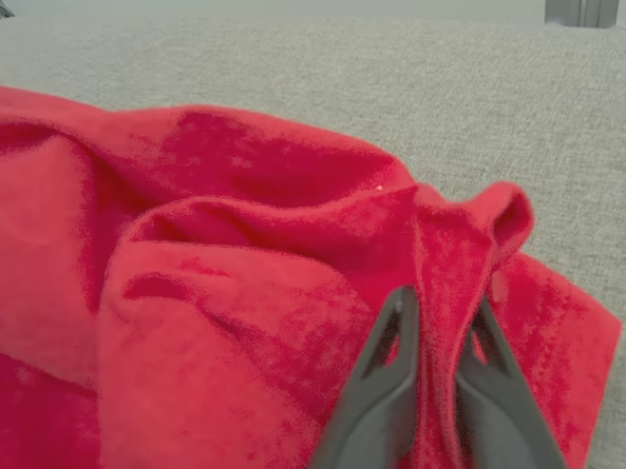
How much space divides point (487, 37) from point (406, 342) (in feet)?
0.768

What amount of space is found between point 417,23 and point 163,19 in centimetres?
18.3

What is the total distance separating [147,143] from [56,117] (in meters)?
0.018

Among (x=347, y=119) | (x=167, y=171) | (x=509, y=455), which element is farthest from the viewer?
(x=347, y=119)

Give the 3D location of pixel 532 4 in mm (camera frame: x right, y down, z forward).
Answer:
(230, -243, 525)

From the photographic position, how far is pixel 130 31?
1.239 feet

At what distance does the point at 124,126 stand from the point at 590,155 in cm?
14.4

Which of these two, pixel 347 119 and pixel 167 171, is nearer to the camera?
pixel 167 171

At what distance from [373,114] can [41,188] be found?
0.137 metres

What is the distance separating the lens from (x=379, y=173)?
4.95 inches

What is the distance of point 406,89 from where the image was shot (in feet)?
0.763

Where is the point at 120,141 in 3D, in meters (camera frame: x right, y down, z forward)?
(-0.040, -0.020, 0.122)

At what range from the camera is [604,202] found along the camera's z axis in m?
0.152

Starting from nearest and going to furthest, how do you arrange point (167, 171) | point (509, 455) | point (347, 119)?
point (509, 455) → point (167, 171) → point (347, 119)

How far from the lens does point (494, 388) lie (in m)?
0.071

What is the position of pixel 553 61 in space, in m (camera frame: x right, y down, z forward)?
(0.112, -0.082, 0.231)

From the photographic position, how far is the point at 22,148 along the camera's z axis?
0.123m

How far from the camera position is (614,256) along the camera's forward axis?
13.7 centimetres

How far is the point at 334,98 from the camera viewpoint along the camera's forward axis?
23.9 cm

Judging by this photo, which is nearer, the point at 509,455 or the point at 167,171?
the point at 509,455

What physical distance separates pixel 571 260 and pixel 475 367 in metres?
0.081

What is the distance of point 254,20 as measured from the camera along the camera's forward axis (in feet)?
1.149
